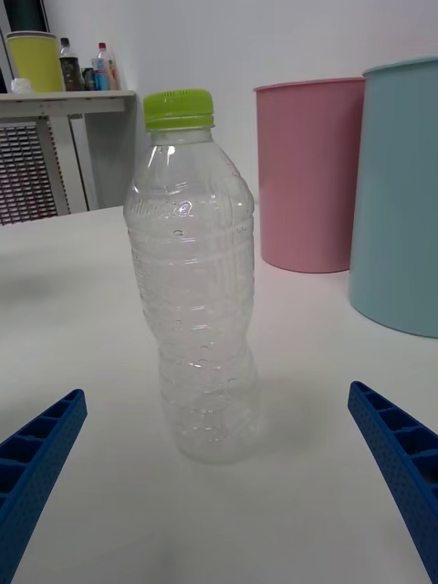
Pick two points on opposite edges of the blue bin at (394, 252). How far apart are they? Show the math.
Physical size: about 21.9 cm
Edges: (394, 64), (394, 328)
Size in the image = 328 - 64 = 264 px
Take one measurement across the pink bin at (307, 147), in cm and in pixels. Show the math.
Physical size: about 21.8 cm
Edges: (309, 81), (316, 271)
Size in the image = sqrt((316 - 309)^2 + (271 - 81)^2) = 190 px
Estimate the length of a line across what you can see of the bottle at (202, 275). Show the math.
Physical size: about 5.8 cm
Edges: (137, 277), (253, 274)
Size in the image = sqrt((253 - 137)^2 + (277 - 274)^2) = 116 px
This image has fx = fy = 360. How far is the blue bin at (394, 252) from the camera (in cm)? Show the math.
Distance = focal length * physical size / size in the image = 360 * 21.9 / 264 = 29.9 cm
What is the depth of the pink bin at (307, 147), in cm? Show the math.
Distance = focal length * physical size / size in the image = 360 * 21.8 / 190 = 41.3 cm
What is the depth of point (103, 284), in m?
0.480
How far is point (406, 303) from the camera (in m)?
0.320
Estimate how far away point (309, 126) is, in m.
0.390
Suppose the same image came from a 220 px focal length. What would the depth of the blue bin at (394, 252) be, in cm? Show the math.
Distance = focal length * physical size / size in the image = 220 * 21.9 / 264 = 18.2 cm
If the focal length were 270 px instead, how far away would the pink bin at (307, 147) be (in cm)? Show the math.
Distance = focal length * physical size / size in the image = 270 * 21.8 / 190 = 31.0 cm
